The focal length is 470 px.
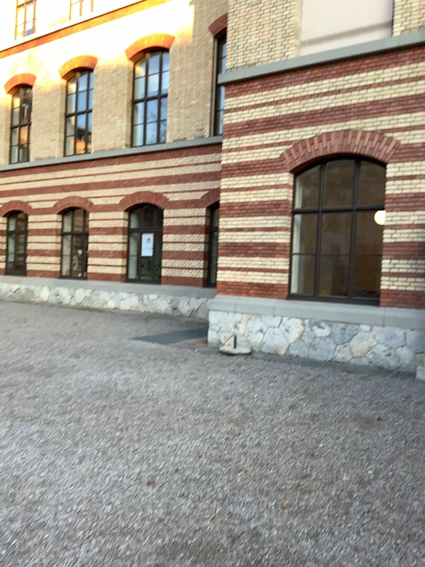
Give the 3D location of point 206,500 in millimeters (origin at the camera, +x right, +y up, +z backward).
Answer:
(-39, -1506, -3172)

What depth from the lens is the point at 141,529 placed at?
9.29 feet

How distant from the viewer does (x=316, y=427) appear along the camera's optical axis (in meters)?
4.43

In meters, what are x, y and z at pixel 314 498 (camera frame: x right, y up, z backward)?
(0.71, -1.52, -3.24)

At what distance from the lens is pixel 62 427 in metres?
4.21

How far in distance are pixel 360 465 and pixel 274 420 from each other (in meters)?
1.00

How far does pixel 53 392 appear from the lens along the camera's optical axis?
193 inches

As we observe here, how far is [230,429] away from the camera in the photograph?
4.36 meters

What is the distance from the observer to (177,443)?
407 cm

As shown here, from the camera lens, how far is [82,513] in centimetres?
298

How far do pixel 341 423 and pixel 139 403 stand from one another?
79.0 inches

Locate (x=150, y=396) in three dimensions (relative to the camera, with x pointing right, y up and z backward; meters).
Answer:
(-0.65, -1.26, -4.97)

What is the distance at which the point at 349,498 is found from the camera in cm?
324

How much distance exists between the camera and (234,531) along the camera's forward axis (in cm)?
284
